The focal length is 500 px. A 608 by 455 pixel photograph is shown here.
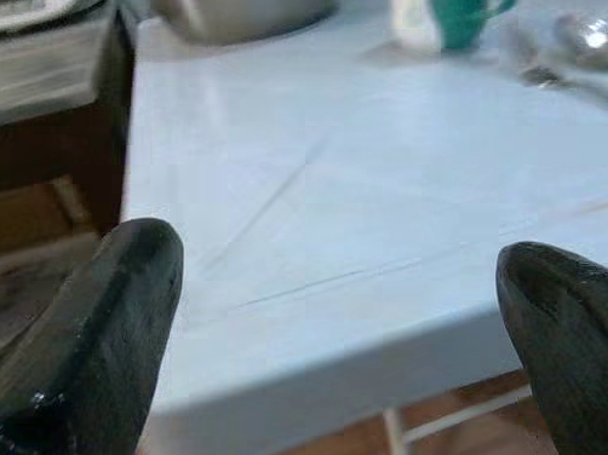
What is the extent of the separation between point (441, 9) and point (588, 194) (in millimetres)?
208

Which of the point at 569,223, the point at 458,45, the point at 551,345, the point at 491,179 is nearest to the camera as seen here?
the point at 551,345

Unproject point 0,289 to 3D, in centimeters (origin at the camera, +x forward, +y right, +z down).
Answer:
(100.7, -62.2, 12.8)

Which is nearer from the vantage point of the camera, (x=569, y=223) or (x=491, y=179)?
(x=569, y=223)

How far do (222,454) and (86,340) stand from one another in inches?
4.73

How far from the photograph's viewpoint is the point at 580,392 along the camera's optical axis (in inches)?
2.88

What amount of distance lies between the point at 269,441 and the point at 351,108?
0.23 meters

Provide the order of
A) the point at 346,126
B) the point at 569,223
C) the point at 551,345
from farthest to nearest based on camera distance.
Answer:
1. the point at 346,126
2. the point at 569,223
3. the point at 551,345

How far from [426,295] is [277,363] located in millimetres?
61

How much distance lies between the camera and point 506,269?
0.10 meters

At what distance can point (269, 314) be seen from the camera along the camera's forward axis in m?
0.18

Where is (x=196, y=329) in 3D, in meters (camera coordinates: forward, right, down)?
(0.180, -0.039, 0.037)

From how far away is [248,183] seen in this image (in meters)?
0.27

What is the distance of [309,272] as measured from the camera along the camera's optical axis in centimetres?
20.0

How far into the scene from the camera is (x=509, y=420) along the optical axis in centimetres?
89.2

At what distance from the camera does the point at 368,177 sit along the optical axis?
25.8 cm

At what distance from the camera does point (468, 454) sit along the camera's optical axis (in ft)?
2.82

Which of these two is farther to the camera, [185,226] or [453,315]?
[185,226]

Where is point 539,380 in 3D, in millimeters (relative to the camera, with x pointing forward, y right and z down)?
(85, 41, 27)

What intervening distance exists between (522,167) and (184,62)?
0.38 m

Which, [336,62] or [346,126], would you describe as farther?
[336,62]

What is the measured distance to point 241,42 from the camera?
1.767 feet

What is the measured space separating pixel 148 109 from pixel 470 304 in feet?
1.05
